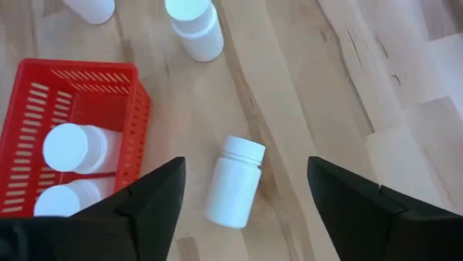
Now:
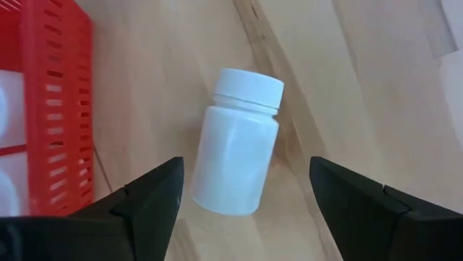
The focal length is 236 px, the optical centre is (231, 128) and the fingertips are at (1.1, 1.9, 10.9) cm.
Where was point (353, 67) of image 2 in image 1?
[311, 138]
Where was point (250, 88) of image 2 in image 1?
[244, 148]
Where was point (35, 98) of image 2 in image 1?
[125, 146]
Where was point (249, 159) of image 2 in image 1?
[241, 191]
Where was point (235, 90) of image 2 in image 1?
[235, 149]
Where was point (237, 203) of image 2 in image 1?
[233, 217]
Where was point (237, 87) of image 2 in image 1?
[236, 147]
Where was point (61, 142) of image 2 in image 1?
[128, 172]
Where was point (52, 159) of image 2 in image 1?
[123, 182]
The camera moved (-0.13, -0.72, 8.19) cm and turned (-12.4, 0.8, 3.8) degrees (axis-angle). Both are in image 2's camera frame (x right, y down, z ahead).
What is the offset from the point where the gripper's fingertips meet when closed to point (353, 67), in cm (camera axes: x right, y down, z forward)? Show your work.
Match in image 1: (311, 138)
Lens distortion: small
With the camera's turn undone = (311, 138) rotated by (12.4, -0.8, -3.8) degrees = (307, 81)
Parallax in x = 307 - 353 = -46 px
Pixels from centre = 307 - 231 = 76 px
Depth = (focal length * move right - pixels from centre * move ahead) / parallax = (236 * (-0.13) - 76 * 8.19) / (-46) = (-30.68 - 622.44) / (-46) = -653.12 / (-46) = 14.2 cm
Right of the camera = (x - centre x) * depth / focal length = (353 - 231) * 14.2 / 236 = 7.3 cm
Down from the camera = (y - centre y) * depth / focal length = (67 - 128) * 14.2 / 236 = -3.7 cm
From the fingertips = (right, down, depth) - fingertips = (7.3, -3.7, 14.2) - (1.1, 1.9, 10.9) = (6.2, -5.6, 3.3) cm
Between the fingers? no
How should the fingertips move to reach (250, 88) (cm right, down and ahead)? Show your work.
Match in image 1: (244, 148)
Lens distortion: small
With the camera's turn undone = (244, 148) rotated by (12.4, -0.8, -3.8) degrees = (240, 96)
Parallax in x = 240 - 250 = -10 px
Pixels from centre = 240 - 231 = 9 px
Depth = (focal length * move right - pixels from centre * move ahead) / parallax = (236 * (-0.13) - 9 * 8.19) / (-10) = (-30.68 - 73.71) / (-10) = -104.39 / (-10) = 10.4 cm
Right of the camera = (x - centre x) * depth / focal length = (250 - 231) * 10.4 / 236 = 0.8 cm
Down from the camera = (y - centre y) * depth / focal length = (88 - 128) * 10.4 / 236 = -1.8 cm
From the fingertips = (right, down, depth) - fingertips = (0.8, -1.8, 10.4) - (1.1, 1.9, 10.9) = (-0.3, -3.7, -0.5) cm
Between the fingers? no
